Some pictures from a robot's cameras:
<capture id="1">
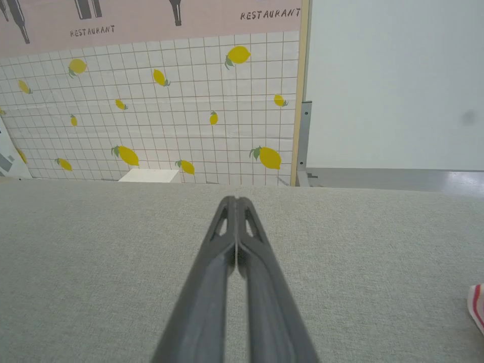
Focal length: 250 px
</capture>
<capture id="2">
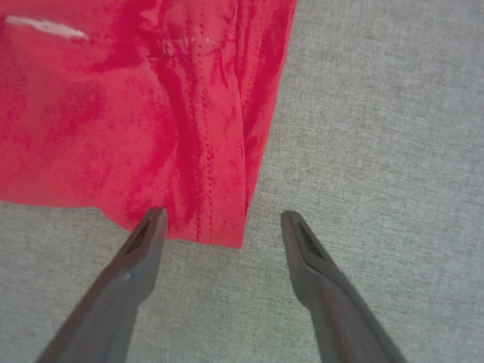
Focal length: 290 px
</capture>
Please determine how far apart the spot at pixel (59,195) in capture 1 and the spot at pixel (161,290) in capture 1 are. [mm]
342
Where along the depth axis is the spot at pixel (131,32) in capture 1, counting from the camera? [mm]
789
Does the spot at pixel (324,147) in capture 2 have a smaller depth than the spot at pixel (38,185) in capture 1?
Yep.
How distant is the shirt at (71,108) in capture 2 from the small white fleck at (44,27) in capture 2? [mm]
32
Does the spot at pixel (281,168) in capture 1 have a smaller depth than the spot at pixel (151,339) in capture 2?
Nope.
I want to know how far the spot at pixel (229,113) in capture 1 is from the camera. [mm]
883
